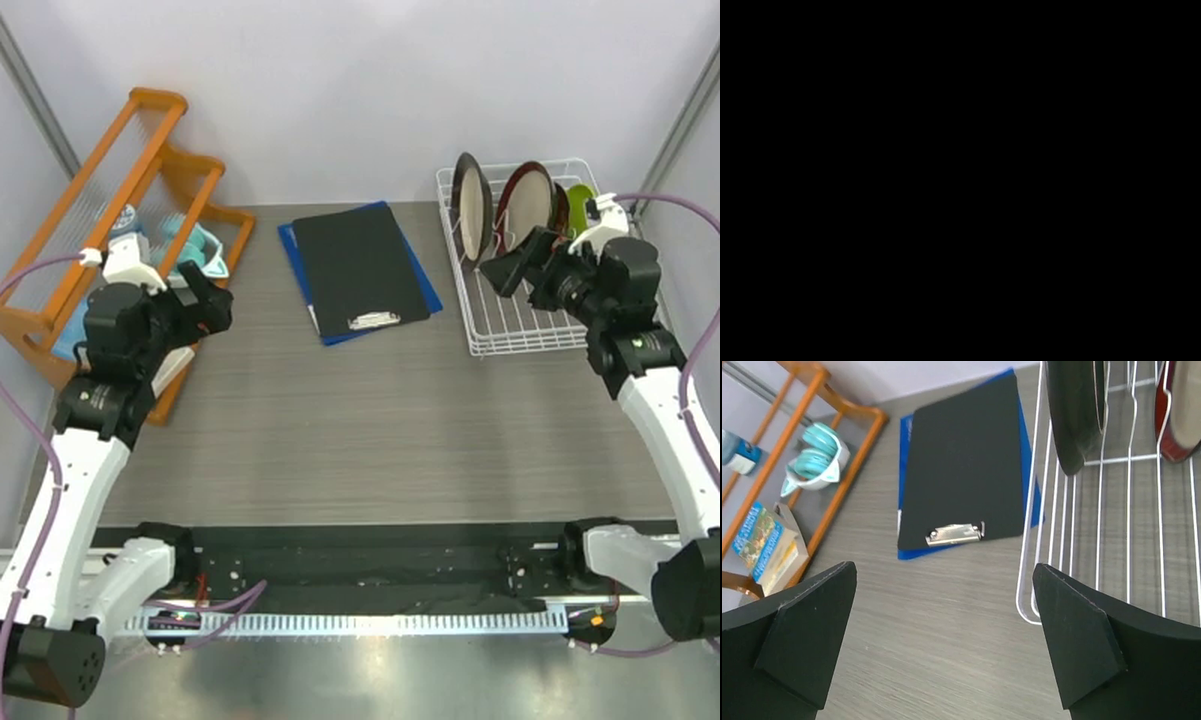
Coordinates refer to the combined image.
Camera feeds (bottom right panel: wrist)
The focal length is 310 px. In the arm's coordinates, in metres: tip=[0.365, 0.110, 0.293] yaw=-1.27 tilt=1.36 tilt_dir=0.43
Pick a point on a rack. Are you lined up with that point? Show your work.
Rack: pixel (1106, 515)
Spot straight below the gripper: (1067, 632)
Gap right in the picture: about 0.068 m
Gap up in the picture: about 0.135 m
Picture right, in the arm's axes = (cos(yaw), sin(yaw)) = (cos(-1.27), sin(-1.27)) = (0.296, -0.955)
Picture up, in the arm's axes = (-sin(yaw), cos(yaw)) = (0.955, 0.296)
Move = gap right * picture right + gap up * picture up = 0.068 * (0.296, -0.955) + 0.135 * (0.955, 0.296) = (0.149, -0.025) m
New position = tip + move = (0.365, 0.110) + (0.149, -0.025) = (0.514, 0.085) m
Distance to move = sqrt(0.149^2 + (-0.025)^2) = 0.151 m
Lined up (within 0.02 m)? 0.151 >= 0.02, so no
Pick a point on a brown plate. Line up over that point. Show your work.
Brown plate: pixel (1074, 405)
Spot straight below the gripper: (1067, 632)
Gap right in the picture: about 0.068 m
Gap up in the picture: about 0.165 m
Picture right, in the arm's axes = (cos(yaw), sin(yaw)) = (cos(-1.27), sin(-1.27)) = (0.296, -0.955)
Picture up, in the arm's axes = (-sin(yaw), cos(yaw)) = (0.955, 0.296)
Move = gap right * picture right + gap up * picture up = 0.068 * (0.296, -0.955) + 0.165 * (0.955, 0.296) = (0.178, -0.016) m
New position = tip + move = (0.365, 0.110) + (0.178, -0.016) = (0.543, 0.094) m
Distance to move = sqrt(0.178^2 + (-0.016)^2) = 0.179 m
Lined up already (within 0.02 m)? 0.179 >= 0.02, so no
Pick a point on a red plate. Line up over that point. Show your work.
Red plate: pixel (1177, 412)
Spot straight below the gripper: (1067, 632)
Gap right in the picture: about 0.162 m
Gap up in the picture: about 0.217 m
Picture right, in the arm's axes = (cos(yaw), sin(yaw)) = (cos(-1.27), sin(-1.27)) = (0.296, -0.955)
Picture up, in the arm's axes = (-sin(yaw), cos(yaw)) = (0.955, 0.296)
Move = gap right * picture right + gap up * picture up = 0.162 * (0.296, -0.955) + 0.217 * (0.955, 0.296) = (0.255, -0.090) m
New position = tip + move = (0.365, 0.110) + (0.255, -0.090) = (0.620, 0.020) m
Distance to move = sqrt(0.255^2 + (-0.090)^2) = 0.270 m
Lined up already (within 0.02 m)? 0.270 >= 0.02, so no
